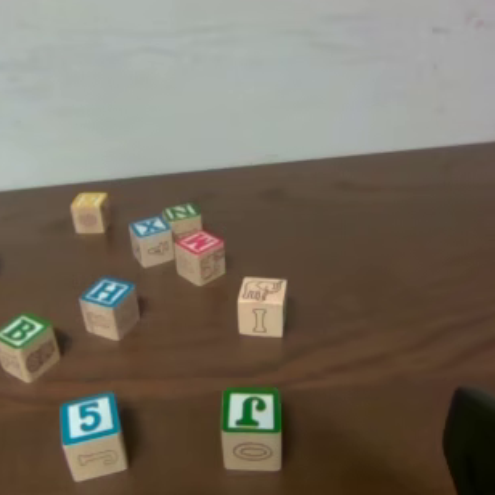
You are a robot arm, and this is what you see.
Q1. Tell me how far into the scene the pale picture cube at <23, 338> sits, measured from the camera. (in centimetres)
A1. 33.8cm.

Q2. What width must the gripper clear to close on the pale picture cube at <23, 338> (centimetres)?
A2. 3.9cm.

